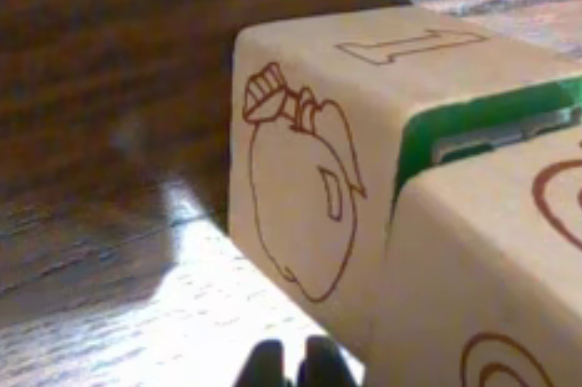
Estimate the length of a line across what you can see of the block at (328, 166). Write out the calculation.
Actual size ≈ 3.9 cm
Edge pixels: (246, 252), (468, 23)
Size in pixels = √((468 - 246)² + (252 - 23)²) = 319 px
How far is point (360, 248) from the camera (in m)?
0.08
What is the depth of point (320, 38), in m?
0.09
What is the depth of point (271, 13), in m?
0.10
